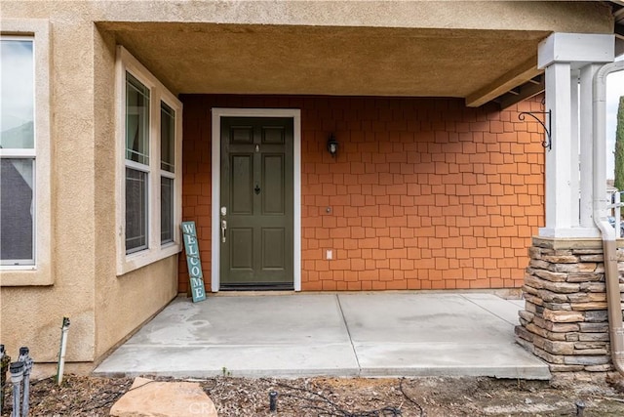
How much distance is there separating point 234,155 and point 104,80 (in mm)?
2197

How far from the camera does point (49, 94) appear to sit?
262cm

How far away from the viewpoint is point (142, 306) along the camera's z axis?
3600mm

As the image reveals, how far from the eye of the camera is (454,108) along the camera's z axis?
5.02 metres

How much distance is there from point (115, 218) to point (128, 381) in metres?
1.22

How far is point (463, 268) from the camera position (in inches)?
197

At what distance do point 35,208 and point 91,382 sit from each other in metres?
1.26

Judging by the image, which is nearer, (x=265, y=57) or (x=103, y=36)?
(x=103, y=36)

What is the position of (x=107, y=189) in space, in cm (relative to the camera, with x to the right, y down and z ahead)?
(-156, -14, 289)

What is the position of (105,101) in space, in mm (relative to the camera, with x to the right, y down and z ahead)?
(-1561, -812, 2859)

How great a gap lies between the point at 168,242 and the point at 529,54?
426cm

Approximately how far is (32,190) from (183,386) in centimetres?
171

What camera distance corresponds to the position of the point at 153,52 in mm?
3402

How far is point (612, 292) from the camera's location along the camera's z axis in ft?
9.17

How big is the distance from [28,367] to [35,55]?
2.05m

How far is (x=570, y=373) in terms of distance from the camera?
110 inches

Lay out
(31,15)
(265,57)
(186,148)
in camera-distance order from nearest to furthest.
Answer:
(31,15)
(265,57)
(186,148)

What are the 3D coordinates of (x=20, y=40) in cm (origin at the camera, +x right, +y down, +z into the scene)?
(-204, -118, 265)

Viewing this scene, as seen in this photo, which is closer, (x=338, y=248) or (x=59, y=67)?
(x=59, y=67)

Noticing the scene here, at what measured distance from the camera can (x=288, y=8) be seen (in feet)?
9.26

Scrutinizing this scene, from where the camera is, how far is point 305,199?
4.95 metres

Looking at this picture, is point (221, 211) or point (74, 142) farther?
point (221, 211)

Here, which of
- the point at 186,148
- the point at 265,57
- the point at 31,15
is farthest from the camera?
the point at 186,148
